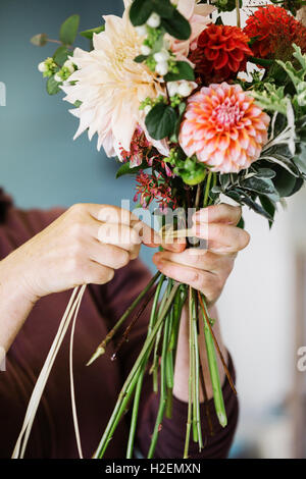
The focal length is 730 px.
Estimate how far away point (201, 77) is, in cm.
74.1
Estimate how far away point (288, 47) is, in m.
0.77
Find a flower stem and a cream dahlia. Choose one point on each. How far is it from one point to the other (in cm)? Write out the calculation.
Flower stem: pixel (133, 377), depth ≈ 79.8 cm
Cream dahlia: pixel (111, 87), depth ≈ 72.3 cm
Gap across the image ≈ 30.4 cm
Depth gap = 79.8 - 72.3 = 7.5 cm
Straight-line distance = √(gap across the image² + depth gap²) = √(30.4² + 7.5²) = 31.3 cm
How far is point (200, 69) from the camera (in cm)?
72.7
